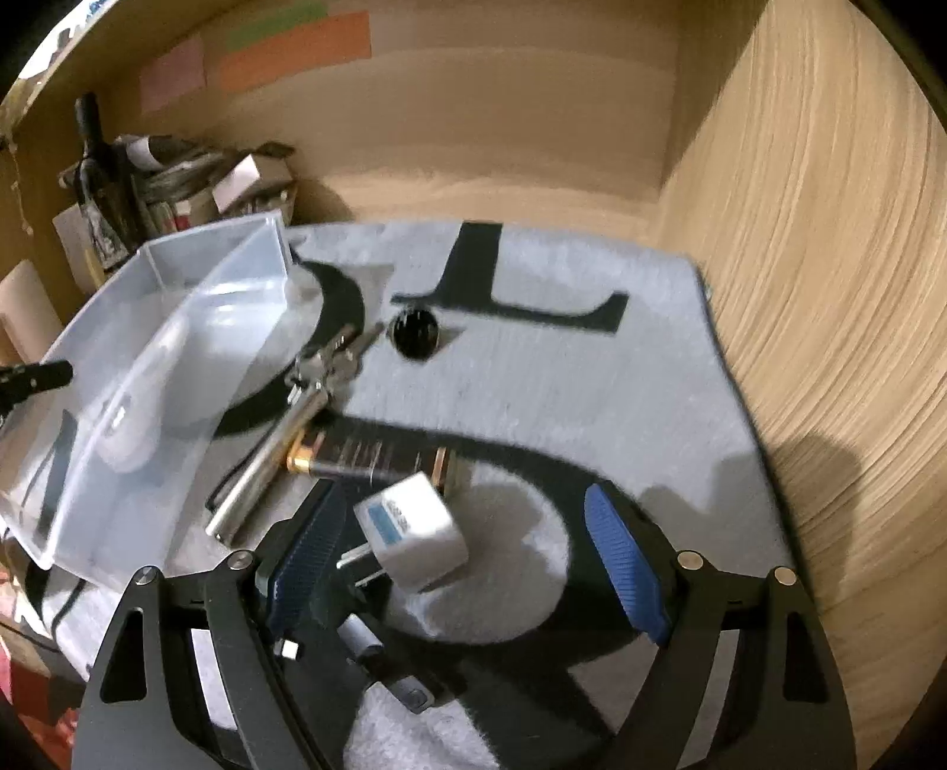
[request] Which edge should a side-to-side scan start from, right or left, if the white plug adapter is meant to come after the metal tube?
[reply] Left
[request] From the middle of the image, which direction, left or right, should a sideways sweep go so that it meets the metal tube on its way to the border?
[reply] Left
